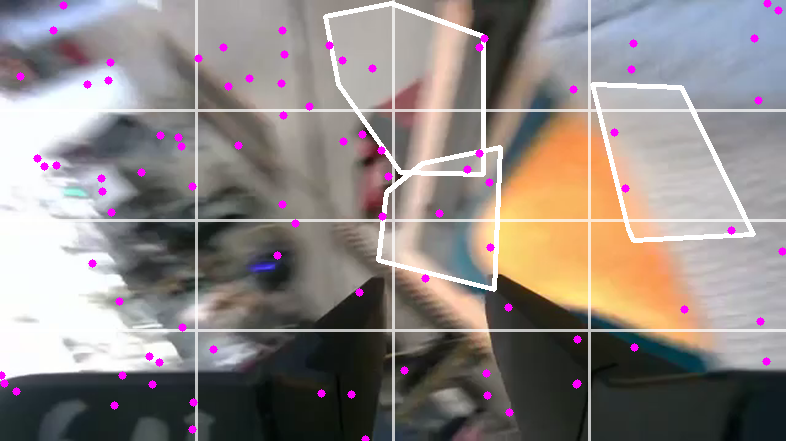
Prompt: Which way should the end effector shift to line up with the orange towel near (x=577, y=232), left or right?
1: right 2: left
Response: 1

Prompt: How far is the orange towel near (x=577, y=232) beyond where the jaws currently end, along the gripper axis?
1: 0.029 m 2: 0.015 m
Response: 1

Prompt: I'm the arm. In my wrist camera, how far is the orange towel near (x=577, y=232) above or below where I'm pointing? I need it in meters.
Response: up 0.007 m

